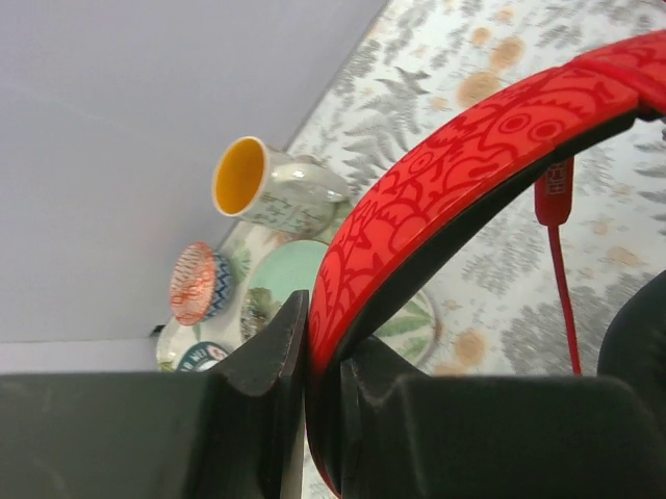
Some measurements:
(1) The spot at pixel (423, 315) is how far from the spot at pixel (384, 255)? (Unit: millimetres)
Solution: 335
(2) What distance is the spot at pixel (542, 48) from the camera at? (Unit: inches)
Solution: 14.5
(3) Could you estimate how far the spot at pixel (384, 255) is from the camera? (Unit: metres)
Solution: 0.084
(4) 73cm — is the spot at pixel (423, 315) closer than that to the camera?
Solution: yes
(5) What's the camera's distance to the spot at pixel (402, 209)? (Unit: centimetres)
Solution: 8.7
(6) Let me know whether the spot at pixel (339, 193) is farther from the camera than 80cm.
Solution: no
